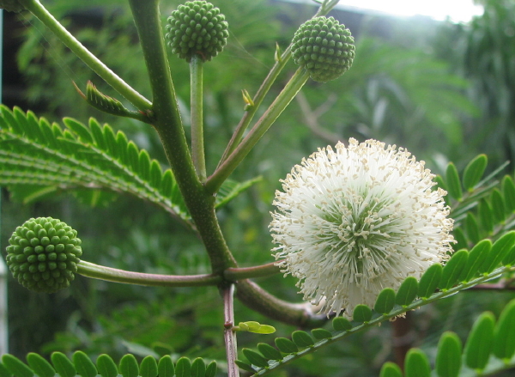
### How far is the curved stem at pixel (x=144, y=277) to the round green bud at pixel (x=44, y=254)?
About 15 mm, straight-line.

### Range to the spot at (x=157, y=179)?
I'd estimate 124 mm.

### Are the camera and the curved stem at pixel (x=144, y=277) separated by more than 50 mm? Reply YES or NO.
YES

### Judging by depth only, is the spot at (x=426, y=191) nearer to the viewer than the spot at (x=136, y=175)? Reply YES or NO.
YES

### What is the distance between the camera and the white flower head at pixel (x=359, y=222)?
The depth is 104 mm.

